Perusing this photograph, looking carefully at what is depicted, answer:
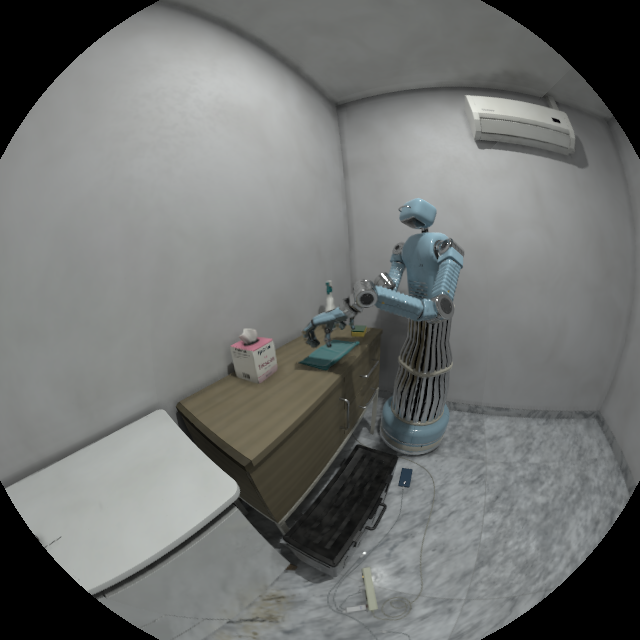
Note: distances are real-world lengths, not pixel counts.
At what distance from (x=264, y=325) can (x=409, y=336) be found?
0.773 meters

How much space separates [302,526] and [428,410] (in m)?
0.888

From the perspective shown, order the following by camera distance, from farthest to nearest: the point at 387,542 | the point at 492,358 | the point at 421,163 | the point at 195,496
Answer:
1. the point at 492,358
2. the point at 421,163
3. the point at 387,542
4. the point at 195,496

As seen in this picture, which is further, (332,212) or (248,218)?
(332,212)

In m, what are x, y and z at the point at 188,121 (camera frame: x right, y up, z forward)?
(-0.457, 0.689, 0.417)

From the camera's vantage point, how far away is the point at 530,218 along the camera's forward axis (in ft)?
2.633

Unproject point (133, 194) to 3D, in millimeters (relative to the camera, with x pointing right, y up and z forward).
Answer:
(-522, 351, 368)

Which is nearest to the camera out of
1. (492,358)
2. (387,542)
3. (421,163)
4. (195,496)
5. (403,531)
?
(195,496)

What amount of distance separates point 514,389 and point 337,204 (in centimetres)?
192.8

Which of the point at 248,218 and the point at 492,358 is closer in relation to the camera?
the point at 248,218

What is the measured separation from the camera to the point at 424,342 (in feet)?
3.306

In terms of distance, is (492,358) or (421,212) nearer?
(421,212)

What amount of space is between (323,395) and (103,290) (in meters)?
0.703

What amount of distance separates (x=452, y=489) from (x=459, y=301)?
1.188 m

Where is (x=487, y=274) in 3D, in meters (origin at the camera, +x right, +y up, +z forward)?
(1.095, 0.297, 1.092)

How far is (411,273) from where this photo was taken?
1.022m

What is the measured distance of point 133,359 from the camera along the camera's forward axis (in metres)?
0.441

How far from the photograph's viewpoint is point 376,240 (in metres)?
1.442

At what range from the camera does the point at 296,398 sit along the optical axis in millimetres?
604

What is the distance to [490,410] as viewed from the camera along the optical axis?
1240 mm

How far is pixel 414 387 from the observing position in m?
1.052

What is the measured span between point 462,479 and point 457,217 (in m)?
1.624

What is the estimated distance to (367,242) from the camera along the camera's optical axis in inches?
58.31
